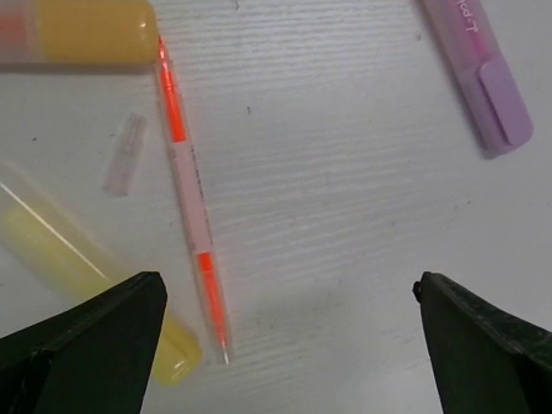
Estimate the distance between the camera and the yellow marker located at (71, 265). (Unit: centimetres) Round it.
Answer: 20 cm
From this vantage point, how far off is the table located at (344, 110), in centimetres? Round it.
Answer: 22 cm
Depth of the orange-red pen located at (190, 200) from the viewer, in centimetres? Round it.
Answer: 21 cm
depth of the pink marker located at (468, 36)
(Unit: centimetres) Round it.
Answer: 21 cm
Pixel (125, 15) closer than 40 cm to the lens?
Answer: yes
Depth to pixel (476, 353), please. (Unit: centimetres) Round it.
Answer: 10 cm
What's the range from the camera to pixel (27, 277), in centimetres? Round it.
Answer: 21 cm
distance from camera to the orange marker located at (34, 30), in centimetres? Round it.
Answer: 19 cm
